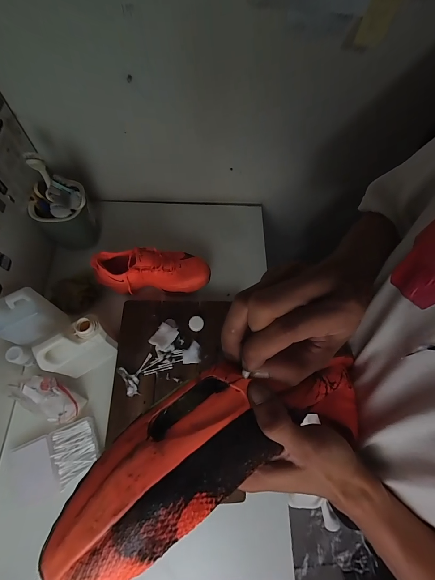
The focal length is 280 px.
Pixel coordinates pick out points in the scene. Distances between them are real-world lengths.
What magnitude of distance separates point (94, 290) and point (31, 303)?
0.181m

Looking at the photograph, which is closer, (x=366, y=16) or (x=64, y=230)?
(x=366, y=16)

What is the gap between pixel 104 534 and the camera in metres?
0.143

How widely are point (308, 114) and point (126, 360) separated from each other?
0.728 metres

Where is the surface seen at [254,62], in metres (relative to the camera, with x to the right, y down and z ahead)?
(0.067, -0.415, 0.503)

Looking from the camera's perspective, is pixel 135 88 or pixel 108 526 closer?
pixel 108 526

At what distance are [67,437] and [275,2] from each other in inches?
34.27

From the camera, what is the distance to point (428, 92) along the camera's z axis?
602 millimetres

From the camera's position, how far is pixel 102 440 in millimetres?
575

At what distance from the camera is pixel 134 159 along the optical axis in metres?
0.823

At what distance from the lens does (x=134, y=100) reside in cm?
61.4

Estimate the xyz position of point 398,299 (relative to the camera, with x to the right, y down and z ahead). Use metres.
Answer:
(0.149, 0.008, 0.227)

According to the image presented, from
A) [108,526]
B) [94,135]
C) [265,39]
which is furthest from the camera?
[94,135]

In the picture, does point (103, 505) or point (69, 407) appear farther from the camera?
point (69, 407)

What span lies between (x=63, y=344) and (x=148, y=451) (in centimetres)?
43.6

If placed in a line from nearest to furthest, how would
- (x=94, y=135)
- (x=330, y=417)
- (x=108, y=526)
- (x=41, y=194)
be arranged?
(x=108, y=526) < (x=330, y=417) < (x=41, y=194) < (x=94, y=135)

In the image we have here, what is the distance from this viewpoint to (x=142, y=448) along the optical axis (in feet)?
0.511

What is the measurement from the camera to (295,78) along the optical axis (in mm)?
570

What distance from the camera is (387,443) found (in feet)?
0.730

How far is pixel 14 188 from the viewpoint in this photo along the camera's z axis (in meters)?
0.607

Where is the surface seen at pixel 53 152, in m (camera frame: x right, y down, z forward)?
(-0.430, -0.361, 0.726)

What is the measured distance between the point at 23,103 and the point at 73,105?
0.411 ft

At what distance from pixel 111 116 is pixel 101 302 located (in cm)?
46.0
